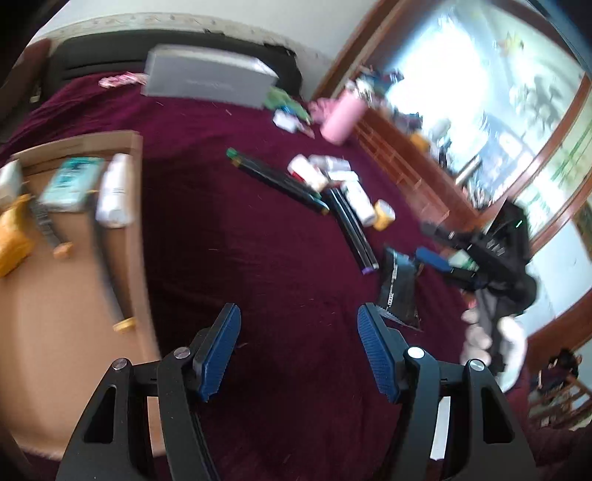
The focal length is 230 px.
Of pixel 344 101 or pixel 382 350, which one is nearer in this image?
pixel 382 350

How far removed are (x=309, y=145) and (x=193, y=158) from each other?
266mm

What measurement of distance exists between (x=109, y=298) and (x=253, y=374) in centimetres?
12.8

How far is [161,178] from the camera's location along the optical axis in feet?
0.72

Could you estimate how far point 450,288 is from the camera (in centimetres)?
38.6

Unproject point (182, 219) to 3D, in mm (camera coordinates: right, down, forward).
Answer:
(-115, -31, 205)

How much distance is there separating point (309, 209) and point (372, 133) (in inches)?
40.49

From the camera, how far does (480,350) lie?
0.17 metres

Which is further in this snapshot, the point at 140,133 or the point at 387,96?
the point at 387,96

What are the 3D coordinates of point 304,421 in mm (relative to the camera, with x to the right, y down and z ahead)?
(6, 137, 145)

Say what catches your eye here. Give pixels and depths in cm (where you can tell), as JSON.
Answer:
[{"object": "cardboard box", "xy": [74, 296]}, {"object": "maroon bedspread", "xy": [222, 229], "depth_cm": 22.2}]

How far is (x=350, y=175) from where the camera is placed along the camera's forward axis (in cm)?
38.3

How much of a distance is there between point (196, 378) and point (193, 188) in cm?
22.4

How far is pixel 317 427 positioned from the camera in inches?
5.68

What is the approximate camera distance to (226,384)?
140mm

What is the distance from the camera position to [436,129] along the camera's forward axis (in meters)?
0.92

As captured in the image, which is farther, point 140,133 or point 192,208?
point 140,133

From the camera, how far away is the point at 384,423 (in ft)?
0.55
